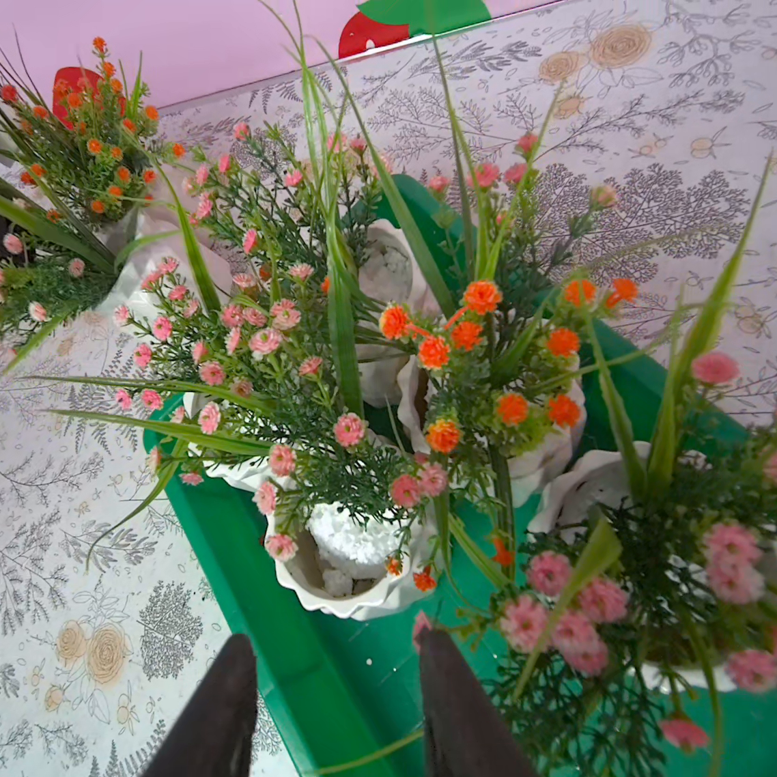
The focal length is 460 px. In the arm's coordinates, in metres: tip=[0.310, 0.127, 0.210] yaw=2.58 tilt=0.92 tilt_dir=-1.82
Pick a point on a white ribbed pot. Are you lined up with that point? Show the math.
White ribbed pot: at (594, 482)
Where the gripper would land if lowered vertically: (463, 631)
Gap right in the picture ≈ 0.070 m
Gap up in the picture ≈ 0.058 m
Picture right, in the arm's axes = (cos(yaw), sin(yaw)) = (cos(2.58), sin(2.58)) = (-0.846, 0.533)
Picture up, in the arm's axes = (-sin(yaw), cos(yaw)) = (-0.533, -0.846)
Move = gap right × picture right + gap up × picture up = 0.070 × (-0.846, 0.533) + 0.058 × (-0.533, -0.846) = (-0.090, -0.012) m
New position = tip + move = (0.310, 0.127) + (-0.090, -0.012) = (0.220, 0.115) m
Distance to move = √((-0.090)² + (-0.012)²) = 0.091 m
Lined up (within 0.02 m)? 0.091 ≥ 0.02, so no
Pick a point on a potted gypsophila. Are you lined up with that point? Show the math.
Potted gypsophila: at (653, 584)
Where the gripper would land if lowered vertically: (463, 631)
Gap right in the picture ≈ 0.074 m
Gap up in the picture ≈ 0.017 m
Picture right, in the arm's axes = (cos(yaw), sin(yaw)) = (cos(2.58), sin(2.58)) = (-0.846, 0.533)
Picture up, in the arm's axes = (-sin(yaw), cos(yaw)) = (-0.533, -0.846)
Move = gap right × picture right + gap up × picture up = 0.074 × (-0.846, 0.533) + 0.017 × (-0.533, -0.846) = (-0.072, 0.025) m
New position = tip + move = (0.310, 0.127) + (-0.072, 0.025) = (0.238, 0.152) m
Distance to move = √((-0.072)² + 0.025²) = 0.076 m
Lined up (within 0.02 m)? 0.076 ≥ 0.02, so no
